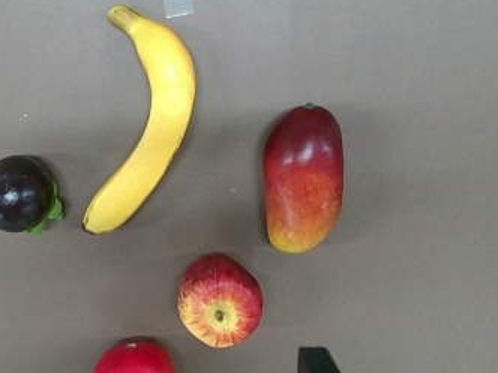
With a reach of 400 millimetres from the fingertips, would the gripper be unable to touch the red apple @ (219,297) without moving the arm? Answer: no
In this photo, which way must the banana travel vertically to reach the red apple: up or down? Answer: down
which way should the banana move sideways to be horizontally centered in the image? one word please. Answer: right
